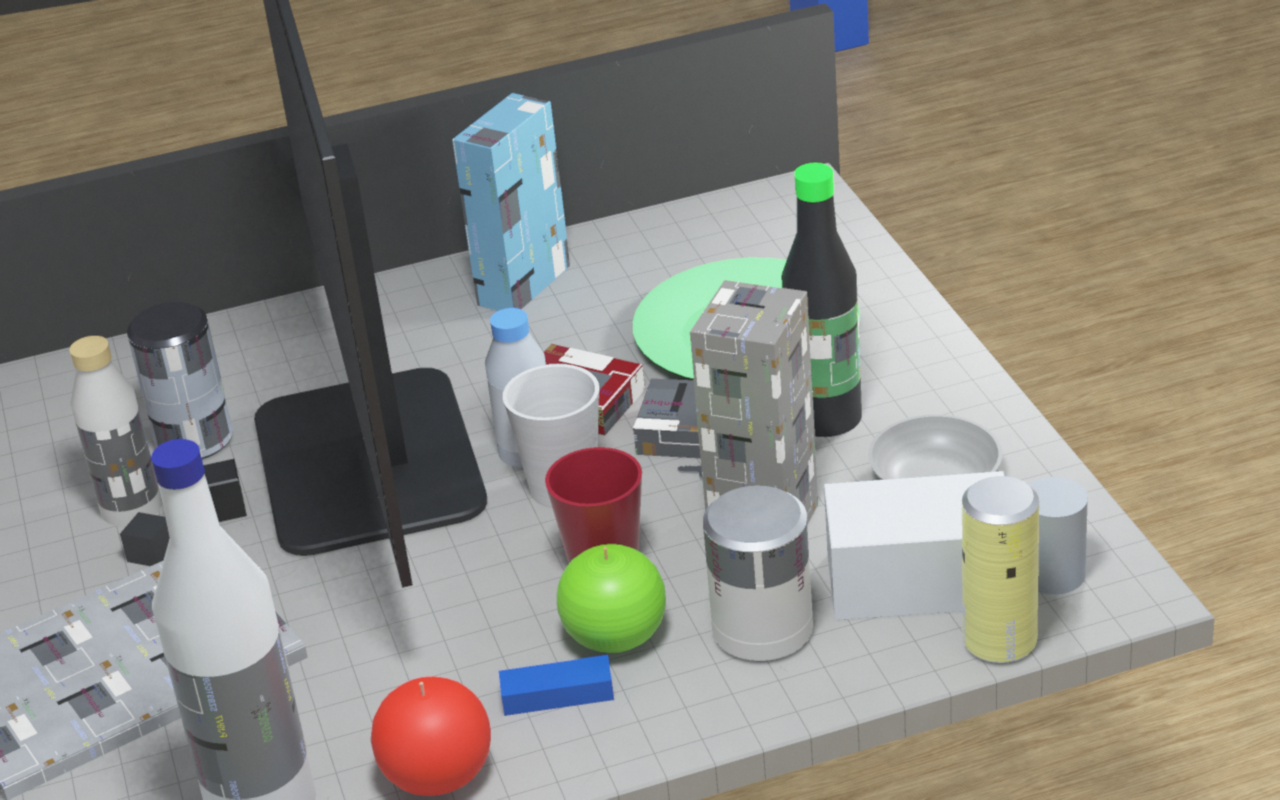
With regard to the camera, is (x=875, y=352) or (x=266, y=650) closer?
(x=266, y=650)

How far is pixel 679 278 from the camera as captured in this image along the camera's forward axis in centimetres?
211.0

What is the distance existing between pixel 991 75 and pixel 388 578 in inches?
84.11

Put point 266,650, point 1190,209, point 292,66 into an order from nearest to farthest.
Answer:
point 266,650
point 292,66
point 1190,209

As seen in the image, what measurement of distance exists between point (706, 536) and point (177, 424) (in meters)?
0.52

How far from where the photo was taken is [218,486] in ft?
6.16

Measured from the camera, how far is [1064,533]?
170.6cm

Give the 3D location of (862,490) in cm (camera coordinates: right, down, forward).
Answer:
(16.5, 6.7, 174.7)

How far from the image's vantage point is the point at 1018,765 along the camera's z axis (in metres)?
2.46

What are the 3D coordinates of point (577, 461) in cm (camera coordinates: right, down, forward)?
(-4.7, 4.7, 178.6)

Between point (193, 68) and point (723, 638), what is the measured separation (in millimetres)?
2521

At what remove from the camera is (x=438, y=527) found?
1866 millimetres

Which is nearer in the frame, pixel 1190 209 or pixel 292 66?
pixel 292 66

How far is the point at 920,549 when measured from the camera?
1.70m

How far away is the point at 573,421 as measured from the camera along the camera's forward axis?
1.82 metres

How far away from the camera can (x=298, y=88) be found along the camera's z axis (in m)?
1.61

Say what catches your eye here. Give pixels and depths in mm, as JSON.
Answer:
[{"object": "box", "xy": [896, 545], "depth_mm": 1695}, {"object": "bottle", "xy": [828, 302], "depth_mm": 1848}]

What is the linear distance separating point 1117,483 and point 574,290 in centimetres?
96.6
